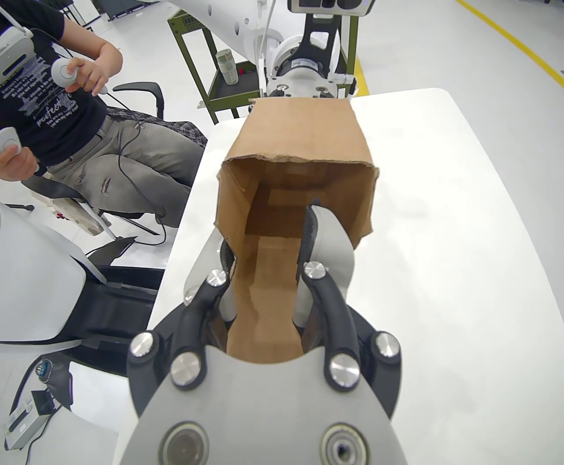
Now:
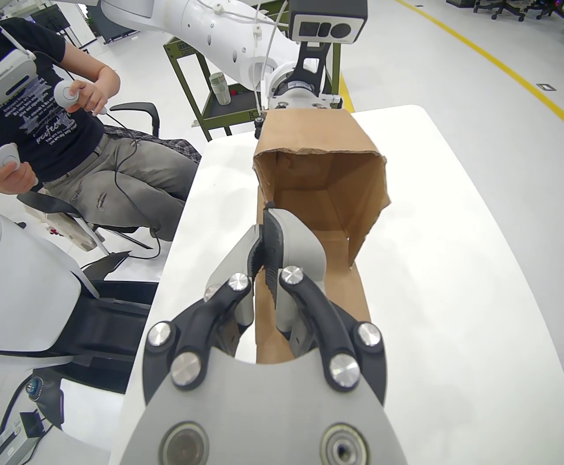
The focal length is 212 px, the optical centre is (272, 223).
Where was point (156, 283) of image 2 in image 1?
[162, 270]
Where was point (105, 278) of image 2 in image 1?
[112, 263]
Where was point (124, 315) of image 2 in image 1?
[132, 300]
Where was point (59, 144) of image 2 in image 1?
[61, 127]
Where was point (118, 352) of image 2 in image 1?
[125, 336]
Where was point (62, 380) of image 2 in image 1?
[71, 363]
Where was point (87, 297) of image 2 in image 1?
[94, 283]
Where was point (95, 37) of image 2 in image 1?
[99, 14]
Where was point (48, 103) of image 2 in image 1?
[47, 83]
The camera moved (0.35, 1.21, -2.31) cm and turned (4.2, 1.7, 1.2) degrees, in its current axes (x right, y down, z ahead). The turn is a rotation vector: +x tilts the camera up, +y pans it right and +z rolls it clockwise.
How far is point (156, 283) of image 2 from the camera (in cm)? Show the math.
Match in image 1: (162, 270)
Lens distortion: small
Without the rotation = (162, 270) rotated by (-4.2, -1.7, -1.2) degrees = (153, 290)
Shift in y = 290 − 283 = 7 px, too small to triangulate
Estimated depth ≈ 67.9 cm
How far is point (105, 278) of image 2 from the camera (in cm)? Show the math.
Match in image 1: (112, 263)
Lens distortion: small
Without the rotation = (112, 263) rotated by (-4.2, -1.7, -1.2) degrees = (100, 284)
Shift in y = 284 − 278 = 6 px, too small to triangulate
Estimated depth ≈ 74.3 cm
